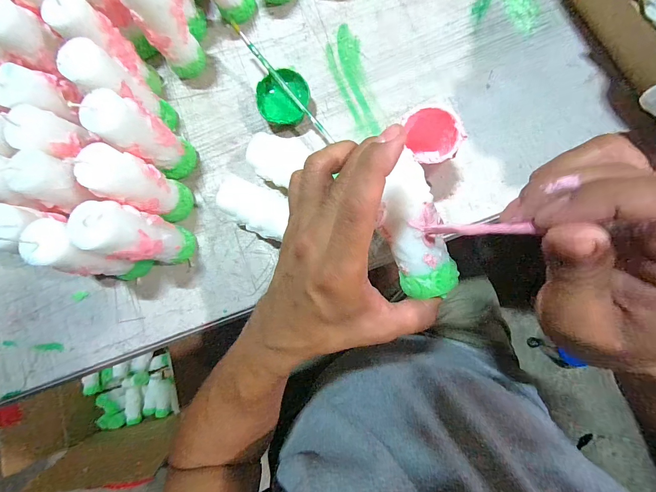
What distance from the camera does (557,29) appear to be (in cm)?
31.6

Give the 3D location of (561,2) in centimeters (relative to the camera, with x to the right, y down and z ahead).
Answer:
(23.8, -24.8, 31.9)

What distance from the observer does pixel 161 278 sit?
0.332 meters

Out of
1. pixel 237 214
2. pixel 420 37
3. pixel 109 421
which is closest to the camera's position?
pixel 237 214

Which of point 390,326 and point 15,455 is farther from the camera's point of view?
point 15,455

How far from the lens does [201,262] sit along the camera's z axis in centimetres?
32.7

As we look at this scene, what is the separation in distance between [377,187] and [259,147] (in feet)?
0.621

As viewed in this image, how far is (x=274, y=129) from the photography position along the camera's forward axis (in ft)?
1.104

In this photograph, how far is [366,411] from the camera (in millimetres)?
302

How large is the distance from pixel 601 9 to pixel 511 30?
0.072 m

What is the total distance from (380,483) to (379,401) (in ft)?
0.299

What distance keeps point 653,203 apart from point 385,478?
225 millimetres

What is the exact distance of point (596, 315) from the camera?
5.69 inches

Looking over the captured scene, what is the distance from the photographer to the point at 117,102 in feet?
0.818

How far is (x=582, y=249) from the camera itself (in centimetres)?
12.8

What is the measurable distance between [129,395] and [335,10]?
48.15 inches

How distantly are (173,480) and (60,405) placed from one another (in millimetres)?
949

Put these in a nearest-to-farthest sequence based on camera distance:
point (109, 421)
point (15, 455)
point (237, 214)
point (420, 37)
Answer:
1. point (237, 214)
2. point (420, 37)
3. point (15, 455)
4. point (109, 421)

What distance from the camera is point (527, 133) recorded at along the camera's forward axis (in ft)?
1.010

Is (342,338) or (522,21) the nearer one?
(342,338)

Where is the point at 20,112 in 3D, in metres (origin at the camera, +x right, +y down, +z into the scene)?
(-0.248, -0.108, 0.252)

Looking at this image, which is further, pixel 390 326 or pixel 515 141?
pixel 515 141

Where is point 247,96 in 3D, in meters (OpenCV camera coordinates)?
(-0.089, -0.165, 0.346)
